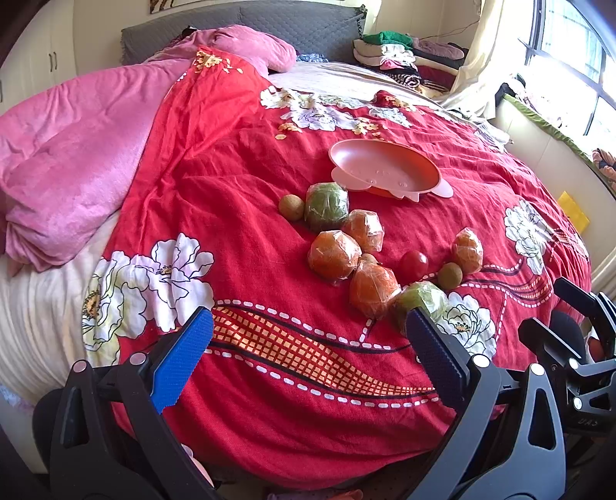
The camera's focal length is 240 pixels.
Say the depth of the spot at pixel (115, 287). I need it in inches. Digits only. 6.1
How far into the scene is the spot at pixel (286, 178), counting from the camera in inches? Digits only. 10.7
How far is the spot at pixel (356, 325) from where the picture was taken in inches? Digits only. 6.6
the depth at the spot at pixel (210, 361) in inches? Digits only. 5.7
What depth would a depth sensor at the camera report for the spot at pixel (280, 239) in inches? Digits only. 8.1
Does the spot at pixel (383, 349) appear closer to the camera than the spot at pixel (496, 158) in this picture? Yes.
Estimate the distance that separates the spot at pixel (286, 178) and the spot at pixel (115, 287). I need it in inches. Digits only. 8.6
